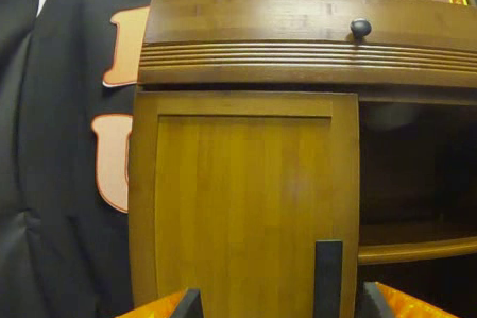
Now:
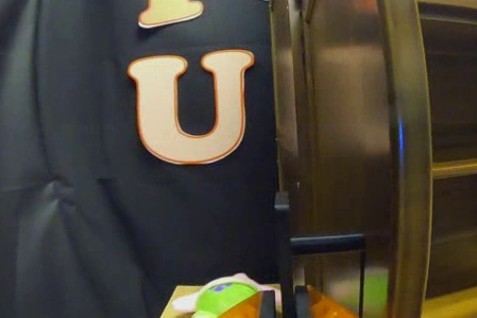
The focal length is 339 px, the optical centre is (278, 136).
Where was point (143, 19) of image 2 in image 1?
[107, 78]
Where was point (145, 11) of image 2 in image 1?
[109, 70]
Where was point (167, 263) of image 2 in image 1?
[119, 297]
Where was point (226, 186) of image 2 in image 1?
hidden
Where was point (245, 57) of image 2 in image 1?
hidden
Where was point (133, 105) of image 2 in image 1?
[93, 156]
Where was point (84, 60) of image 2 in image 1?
[61, 109]
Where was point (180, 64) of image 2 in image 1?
[134, 120]
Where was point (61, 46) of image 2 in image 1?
[42, 95]
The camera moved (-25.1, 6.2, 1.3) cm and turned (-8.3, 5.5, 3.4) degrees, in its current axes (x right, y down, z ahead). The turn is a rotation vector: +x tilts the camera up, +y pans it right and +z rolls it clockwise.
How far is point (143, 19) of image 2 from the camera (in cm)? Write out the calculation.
Match in image 1: (107, 78)
Lens distortion: too large to triangulate
Depth ≈ 84.3 cm
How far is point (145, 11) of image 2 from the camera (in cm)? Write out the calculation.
Match in image 1: (109, 70)
Lens distortion: too large to triangulate
Depth ≈ 84.3 cm
